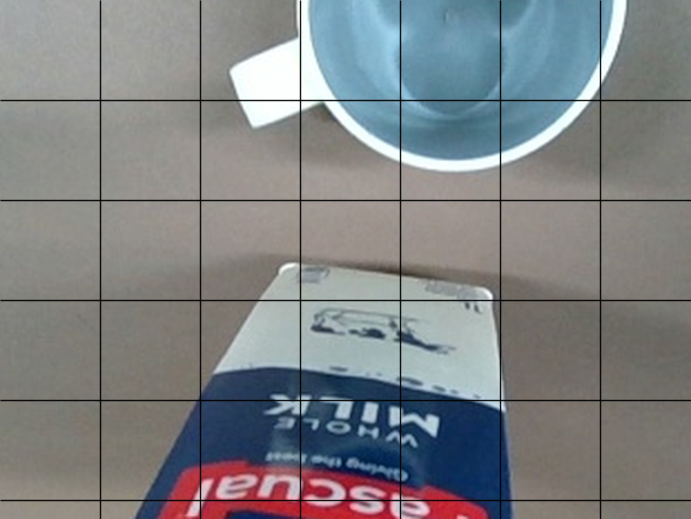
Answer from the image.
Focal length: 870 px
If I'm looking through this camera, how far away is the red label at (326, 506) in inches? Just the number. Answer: 5.6
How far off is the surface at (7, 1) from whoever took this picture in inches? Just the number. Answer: 13.1
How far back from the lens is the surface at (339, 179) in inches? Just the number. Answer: 13.2
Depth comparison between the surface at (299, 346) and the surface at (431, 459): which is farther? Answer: surface at (299, 346)
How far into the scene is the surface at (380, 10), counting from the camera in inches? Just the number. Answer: 12.4
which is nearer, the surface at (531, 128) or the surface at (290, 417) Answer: surface at (290, 417)
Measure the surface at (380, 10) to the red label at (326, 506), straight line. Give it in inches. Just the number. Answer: 8.5
